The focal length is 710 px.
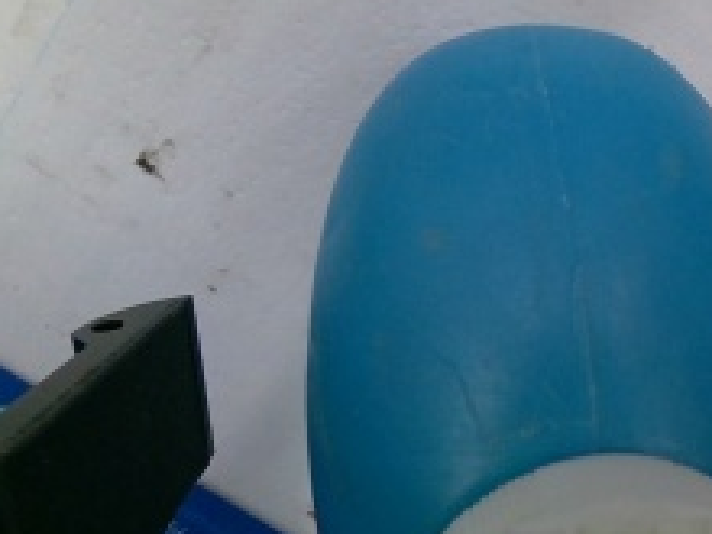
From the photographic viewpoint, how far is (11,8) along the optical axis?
0.743 feet

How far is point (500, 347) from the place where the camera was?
5.8 centimetres

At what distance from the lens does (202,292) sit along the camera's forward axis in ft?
0.790

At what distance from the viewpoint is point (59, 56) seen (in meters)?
0.228

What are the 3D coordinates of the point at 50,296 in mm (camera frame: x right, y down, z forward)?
(-97, 10, 247)

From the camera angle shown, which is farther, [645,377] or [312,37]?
[312,37]

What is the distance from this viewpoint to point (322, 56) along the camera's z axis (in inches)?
8.64

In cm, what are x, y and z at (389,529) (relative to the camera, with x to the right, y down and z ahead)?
(0.3, 2.3, 6.1)

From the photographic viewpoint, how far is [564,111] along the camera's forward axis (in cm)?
6.5

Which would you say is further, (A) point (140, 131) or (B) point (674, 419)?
(A) point (140, 131)

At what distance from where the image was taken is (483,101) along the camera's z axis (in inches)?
2.66

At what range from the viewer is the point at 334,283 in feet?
0.231

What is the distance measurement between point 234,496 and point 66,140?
0.428 feet

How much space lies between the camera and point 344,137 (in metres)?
0.224

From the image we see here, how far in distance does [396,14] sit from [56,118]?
4.23 inches

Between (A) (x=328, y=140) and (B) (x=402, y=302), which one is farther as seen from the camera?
(A) (x=328, y=140)

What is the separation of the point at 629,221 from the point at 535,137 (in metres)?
0.012

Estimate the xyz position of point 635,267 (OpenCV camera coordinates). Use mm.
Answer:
(24, 0, 59)

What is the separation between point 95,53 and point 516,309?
201mm

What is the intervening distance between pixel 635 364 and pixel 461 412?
15 millimetres

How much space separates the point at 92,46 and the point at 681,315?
0.210 metres
